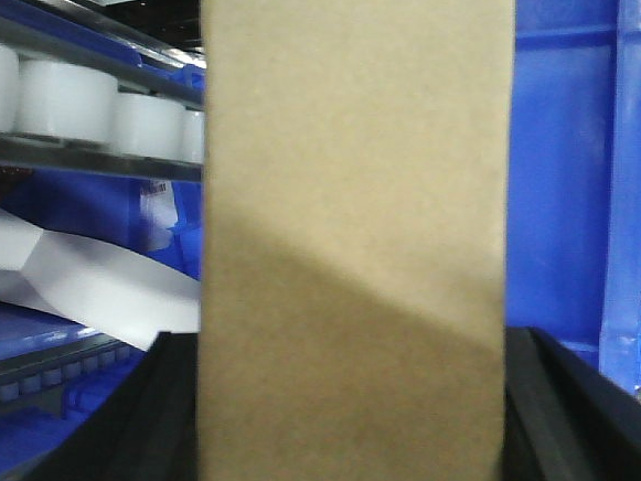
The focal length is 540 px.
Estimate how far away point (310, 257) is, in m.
0.08
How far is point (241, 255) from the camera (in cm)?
8.2
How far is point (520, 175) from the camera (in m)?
0.25
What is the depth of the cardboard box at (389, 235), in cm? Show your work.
Physical size ≈ 4.5 cm
Edges: (205, 234), (506, 237)
Apparent size = √((506 − 205)² + (237 − 234)²) = 301 px
Distance from the camera = focal length × physical size / apparent size = 540 × 4.5 / 301 = 8.1 cm
